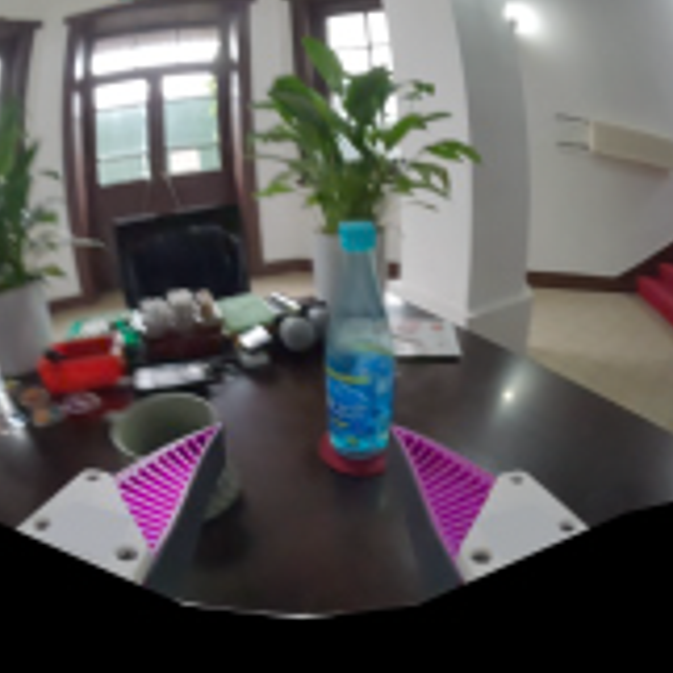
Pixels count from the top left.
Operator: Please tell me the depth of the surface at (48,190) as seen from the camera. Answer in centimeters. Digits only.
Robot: 234.7
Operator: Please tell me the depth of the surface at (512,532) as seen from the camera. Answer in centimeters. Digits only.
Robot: 7.3
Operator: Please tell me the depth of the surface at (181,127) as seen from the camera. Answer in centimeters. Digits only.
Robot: 291.7
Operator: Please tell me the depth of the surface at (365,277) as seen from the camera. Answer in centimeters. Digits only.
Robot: 28.2
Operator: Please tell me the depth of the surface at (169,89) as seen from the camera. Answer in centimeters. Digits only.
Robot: 269.0
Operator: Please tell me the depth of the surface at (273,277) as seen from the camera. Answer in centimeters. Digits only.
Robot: 343.8
